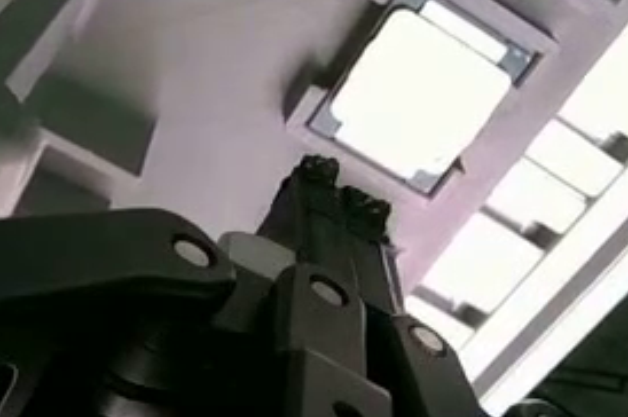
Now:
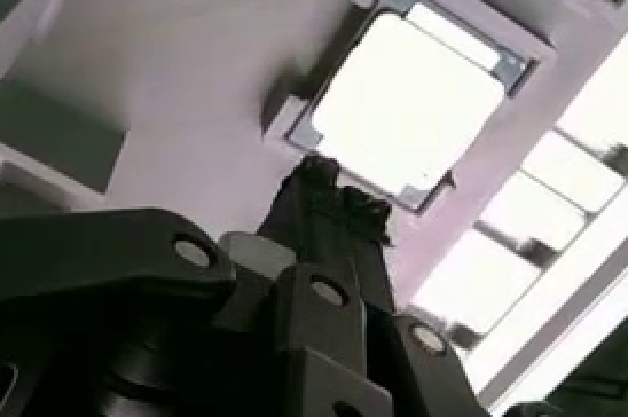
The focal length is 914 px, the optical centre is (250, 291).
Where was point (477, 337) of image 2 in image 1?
[483, 316]
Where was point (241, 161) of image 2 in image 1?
[264, 148]
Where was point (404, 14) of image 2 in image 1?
[418, 10]
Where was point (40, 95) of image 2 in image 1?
[78, 86]
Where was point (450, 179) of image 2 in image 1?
[459, 165]
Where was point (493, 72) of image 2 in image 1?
[500, 64]
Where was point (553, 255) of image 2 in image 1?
[555, 238]
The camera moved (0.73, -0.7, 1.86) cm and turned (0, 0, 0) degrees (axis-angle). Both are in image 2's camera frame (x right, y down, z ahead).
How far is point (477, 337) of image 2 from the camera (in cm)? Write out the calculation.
In image 1: (483, 316)
Lens distortion: small
Without the rotation = (483, 316) rotated by (0, 0, 0) degrees = (483, 316)
Parallax in y = 316 - 337 = -21 px
Pixels from centre = 316 - 291 = 25 px
Depth = (focal length * move down - pixels from centre * move ahead) / parallax = (914 * (-0.7) - 25 * 1.86) / (-21) = (-639.8 - 46.5) / (-21) = -686.3 / (-21) = 32.7 cm
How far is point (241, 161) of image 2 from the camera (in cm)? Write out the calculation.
In image 1: (264, 148)
Lens distortion: small
Without the rotation = (264, 148) rotated by (0, 0, 0) degrees = (264, 148)
Parallax in x = 264 - 241 = 23 px
Pixels from centre = 264 - 250 = 14 px
Depth = (focal length * move right - pixels from centre * move ahead) / parallax = (914 * 0.73 - 14 * 1.86) / 23 = (667.22 - 26.04) / 23 = 641.18 / 23 = 27.9 cm
